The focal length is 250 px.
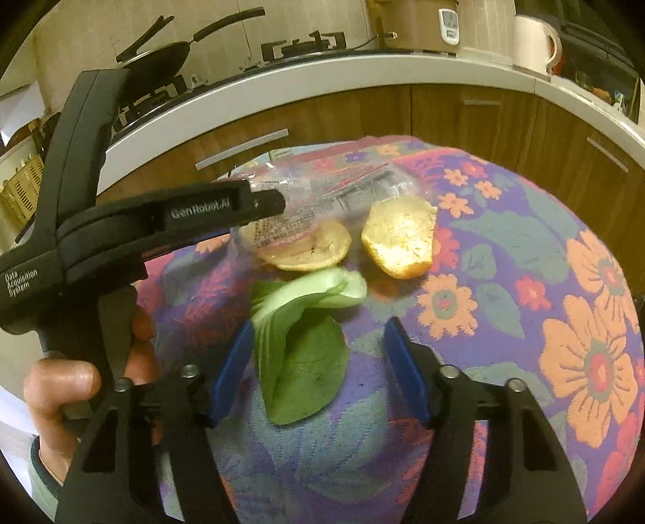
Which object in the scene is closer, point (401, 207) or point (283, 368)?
point (283, 368)

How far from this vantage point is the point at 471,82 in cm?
32.1

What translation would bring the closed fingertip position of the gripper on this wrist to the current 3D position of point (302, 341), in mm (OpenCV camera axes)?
(-11, 5, -2)

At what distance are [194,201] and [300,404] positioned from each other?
103 mm

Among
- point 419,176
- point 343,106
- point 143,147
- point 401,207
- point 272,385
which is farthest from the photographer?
point 343,106

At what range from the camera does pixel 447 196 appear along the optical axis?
0.630ft

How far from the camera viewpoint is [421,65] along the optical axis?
0.933 ft

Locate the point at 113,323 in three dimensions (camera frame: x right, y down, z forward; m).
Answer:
(-0.092, 0.027, 0.078)

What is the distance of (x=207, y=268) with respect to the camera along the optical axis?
7.61 inches

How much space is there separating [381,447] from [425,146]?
29.1 cm

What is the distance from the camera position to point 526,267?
132mm

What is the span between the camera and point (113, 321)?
3.10 inches

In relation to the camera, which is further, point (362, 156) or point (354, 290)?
point (362, 156)

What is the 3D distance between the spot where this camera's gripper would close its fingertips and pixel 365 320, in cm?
2.6

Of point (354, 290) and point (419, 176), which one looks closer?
point (354, 290)

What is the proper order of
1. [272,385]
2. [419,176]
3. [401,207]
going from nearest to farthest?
[272,385]
[401,207]
[419,176]

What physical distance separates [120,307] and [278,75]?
1.031 feet

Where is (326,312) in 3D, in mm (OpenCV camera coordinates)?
(3, 27, 133)

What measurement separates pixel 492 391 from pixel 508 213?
165mm

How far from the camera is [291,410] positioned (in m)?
0.107

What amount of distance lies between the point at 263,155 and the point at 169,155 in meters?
0.139

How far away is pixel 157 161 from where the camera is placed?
274mm

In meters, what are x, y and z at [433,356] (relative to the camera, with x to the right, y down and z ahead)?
(0.045, 0.038, 0.087)

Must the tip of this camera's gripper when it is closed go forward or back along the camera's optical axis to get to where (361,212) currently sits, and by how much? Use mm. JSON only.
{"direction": "forward", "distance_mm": 36}

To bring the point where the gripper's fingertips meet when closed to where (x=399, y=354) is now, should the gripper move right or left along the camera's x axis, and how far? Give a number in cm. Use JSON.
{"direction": "right", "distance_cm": 3.2}

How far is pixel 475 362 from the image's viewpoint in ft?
0.351

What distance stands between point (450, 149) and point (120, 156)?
0.427 meters
